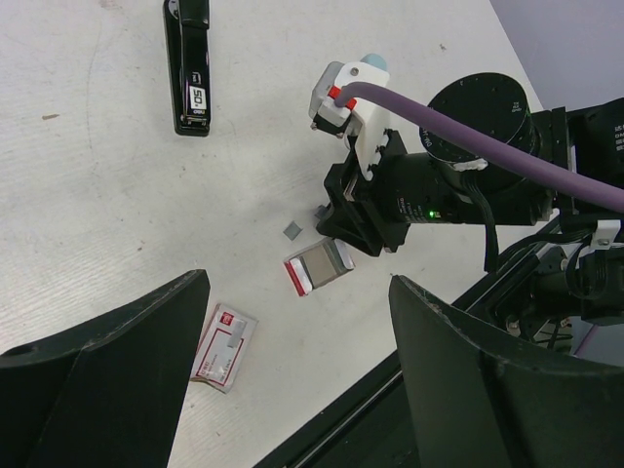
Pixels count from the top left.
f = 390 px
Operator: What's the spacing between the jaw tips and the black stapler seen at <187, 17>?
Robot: 0.296 m.
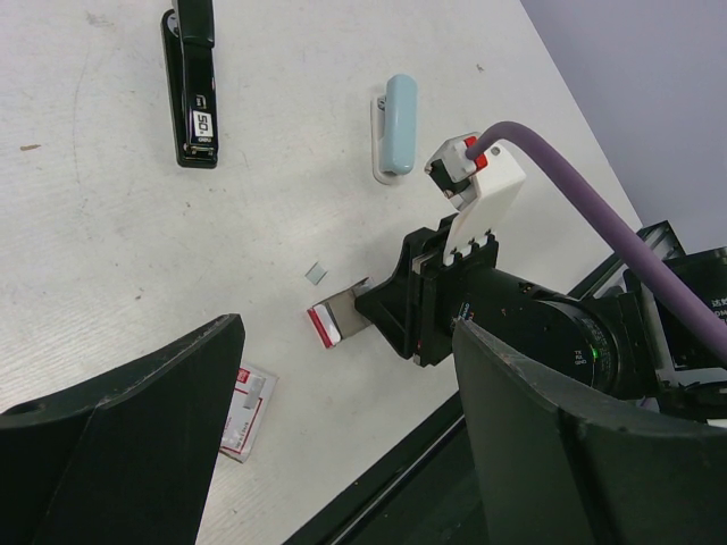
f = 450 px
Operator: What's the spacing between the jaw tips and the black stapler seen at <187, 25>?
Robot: 0.313 m.
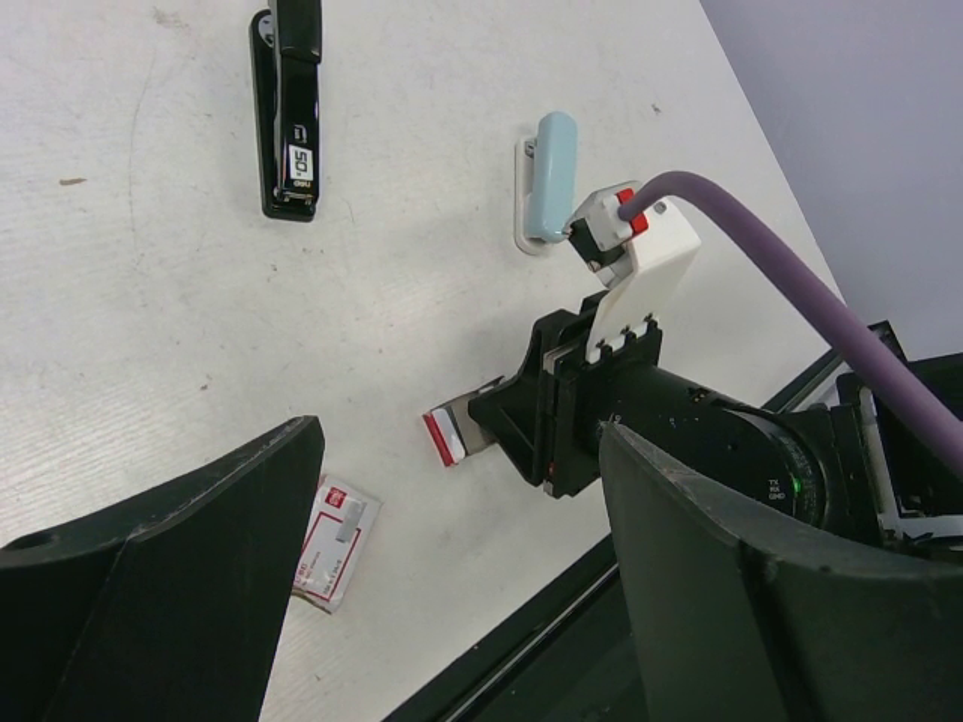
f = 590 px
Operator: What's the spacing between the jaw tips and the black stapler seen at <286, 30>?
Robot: 0.309 m.
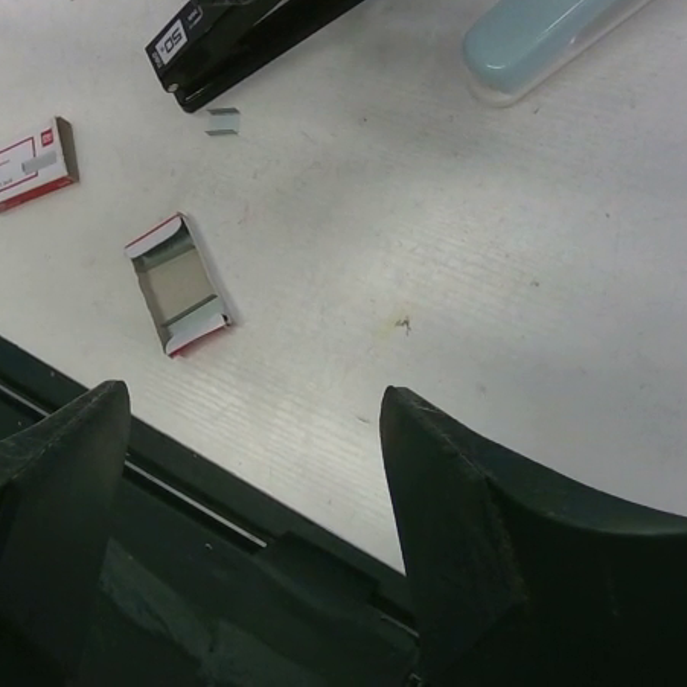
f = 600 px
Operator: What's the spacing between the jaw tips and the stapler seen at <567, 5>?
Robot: 0.204 m.
